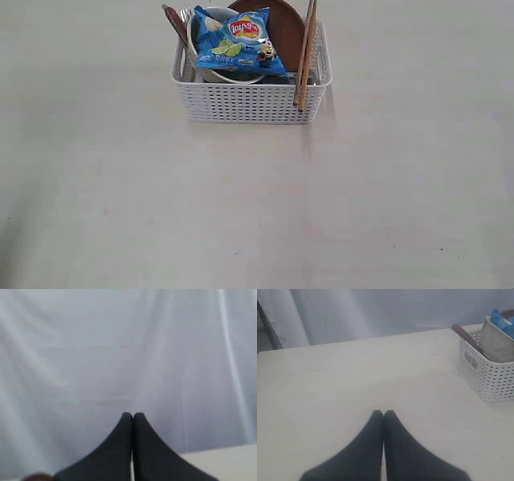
Input: Give me the difference in range between the basket at 486,375 and the surface at 442,462, the first being farther. Answer in metres.
Output: 0.282
Input: Which sits in front relative to the camera, the dark stand leg at 267,323 or the surface at 444,342?
Output: surface at 444,342
Input: please estimate depth for the surface at 291,427
Answer in metres.
Output: 0.357
Input: Tell me how far into the scene the surface at 369,375 sits, measured from the camera. Answer in metres.
Output: 0.477
Input: i need the depth for the surface at 414,357
Answer in metres.
Output: 0.530
Input: Looking at this photo, what's the depth of the surface at 436,303 in metres?
Output: 0.684
